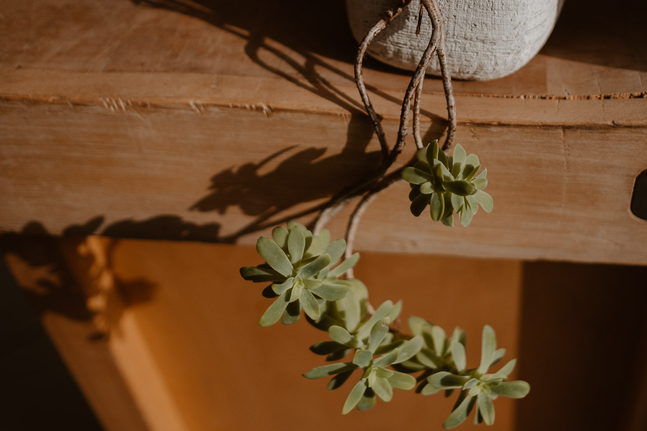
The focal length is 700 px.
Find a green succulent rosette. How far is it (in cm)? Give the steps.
Location: (372, 370)
Endpoints: (329, 388), (421, 341)
Apparent size = sqrt((421 - 329)**2 + (388 - 341)**2) = 103 px
Real size ~ 5.0 cm
Depth = focal length * real size / apparent size = 700 * 5.0 / 103 = 34.0 cm
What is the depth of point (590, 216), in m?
0.39
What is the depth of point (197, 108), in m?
0.36
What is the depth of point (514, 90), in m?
0.37
